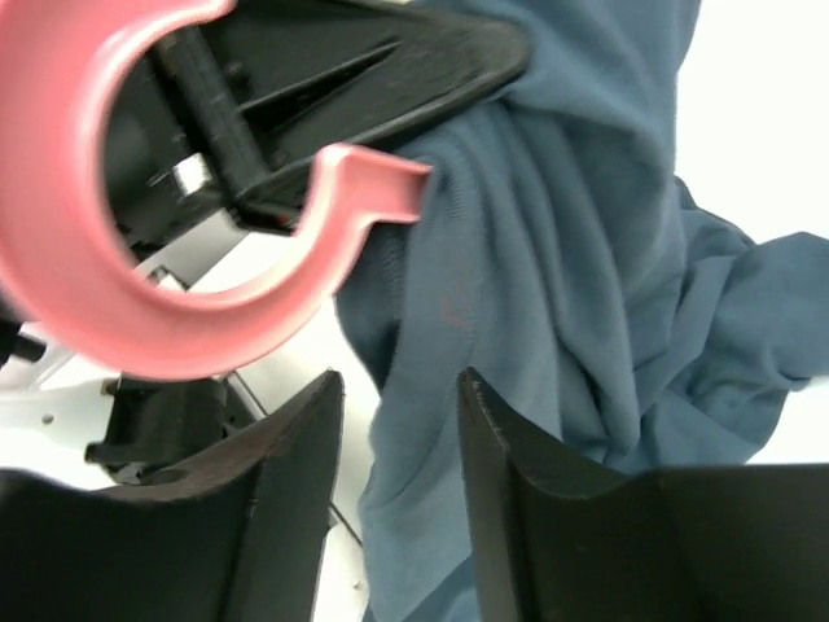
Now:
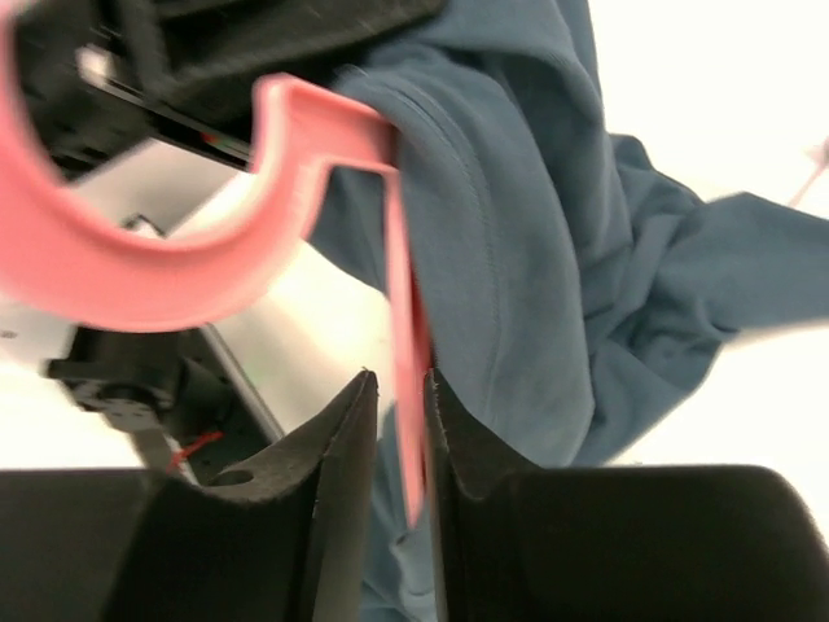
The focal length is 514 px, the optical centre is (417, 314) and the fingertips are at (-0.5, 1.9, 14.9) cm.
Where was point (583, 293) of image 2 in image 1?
[631, 340]
